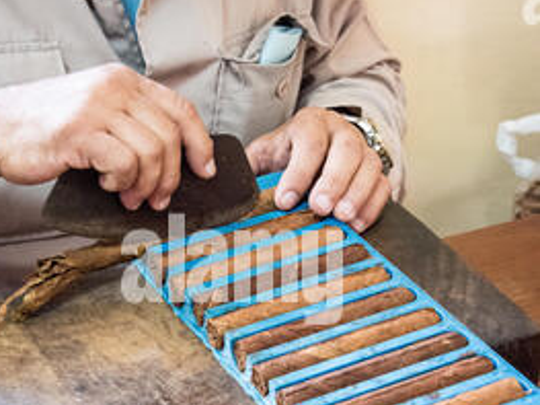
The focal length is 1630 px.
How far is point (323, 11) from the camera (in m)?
1.30
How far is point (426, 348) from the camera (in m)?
0.96
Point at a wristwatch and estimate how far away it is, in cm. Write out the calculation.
Pixel: (368, 134)
Edges: (345, 107), (393, 165)
Apparent size = sqrt((393 - 345)^2 + (165 - 107)^2) = 75 px
True size ≈ 5.5 cm
Depth = focal length * true size / apparent size = 1630 * 5.5 / 75 = 119.5 cm
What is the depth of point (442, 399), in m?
0.92
